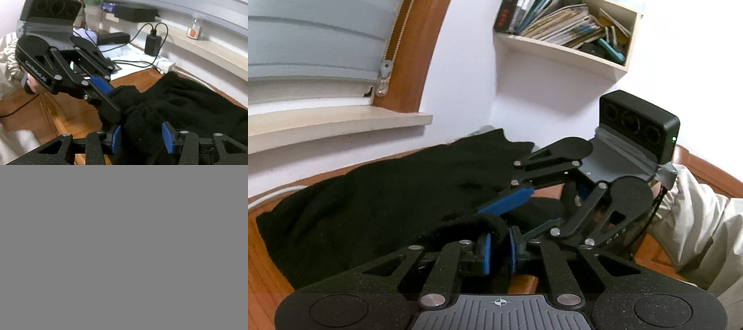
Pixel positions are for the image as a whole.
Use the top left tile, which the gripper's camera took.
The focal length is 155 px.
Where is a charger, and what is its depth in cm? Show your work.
Pixel: (152, 44)
Endpoints: (151, 56), (155, 28)
Size in the image = √((155 − 151)² + (56 − 28)²) = 28 px
Physical size ≈ 9.3 cm
Depth = focal length × physical size ÷ size in the image = 155 × 9.3 ÷ 28 = 51.5 cm
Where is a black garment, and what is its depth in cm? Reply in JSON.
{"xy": [201, 107], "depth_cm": 33.3}
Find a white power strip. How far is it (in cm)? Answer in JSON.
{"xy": [166, 66], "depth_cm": 46.3}
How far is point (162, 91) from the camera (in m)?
0.370
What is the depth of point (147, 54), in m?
0.506
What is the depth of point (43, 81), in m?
0.122
